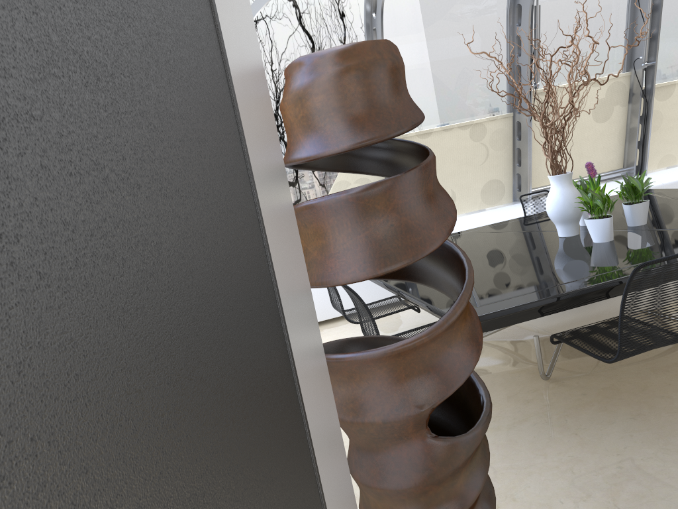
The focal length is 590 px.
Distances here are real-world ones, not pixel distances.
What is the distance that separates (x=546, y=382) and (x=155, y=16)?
3677 millimetres

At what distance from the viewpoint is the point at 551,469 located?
2.70m

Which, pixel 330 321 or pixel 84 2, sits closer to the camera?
pixel 84 2

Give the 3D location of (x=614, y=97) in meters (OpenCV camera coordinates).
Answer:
(3.12, -1.78, 6.66)

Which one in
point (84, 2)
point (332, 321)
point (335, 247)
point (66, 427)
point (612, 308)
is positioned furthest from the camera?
point (332, 321)

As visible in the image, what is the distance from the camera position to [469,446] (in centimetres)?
151

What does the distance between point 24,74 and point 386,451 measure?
4.81ft

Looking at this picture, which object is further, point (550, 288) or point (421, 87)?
point (421, 87)

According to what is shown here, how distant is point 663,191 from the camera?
5.16 metres

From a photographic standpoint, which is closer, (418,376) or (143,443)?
(143,443)

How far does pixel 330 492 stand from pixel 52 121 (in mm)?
699

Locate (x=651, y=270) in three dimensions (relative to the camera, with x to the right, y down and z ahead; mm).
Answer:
(1308, 68, 2460)

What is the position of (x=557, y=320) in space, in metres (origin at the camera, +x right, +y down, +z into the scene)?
(1.21, 0.37, 3.26)

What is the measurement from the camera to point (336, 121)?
1405mm

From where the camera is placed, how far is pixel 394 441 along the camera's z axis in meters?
1.50

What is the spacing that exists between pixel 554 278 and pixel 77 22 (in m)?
3.06

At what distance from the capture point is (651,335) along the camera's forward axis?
2.60 m

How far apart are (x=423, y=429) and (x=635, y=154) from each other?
6.48m

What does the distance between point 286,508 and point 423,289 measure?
2980 millimetres

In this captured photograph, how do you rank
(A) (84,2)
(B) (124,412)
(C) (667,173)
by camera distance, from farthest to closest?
(C) (667,173), (A) (84,2), (B) (124,412)

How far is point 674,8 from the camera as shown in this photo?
21.4ft

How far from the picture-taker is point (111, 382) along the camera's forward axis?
8.3 inches

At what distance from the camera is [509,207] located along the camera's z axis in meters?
6.55
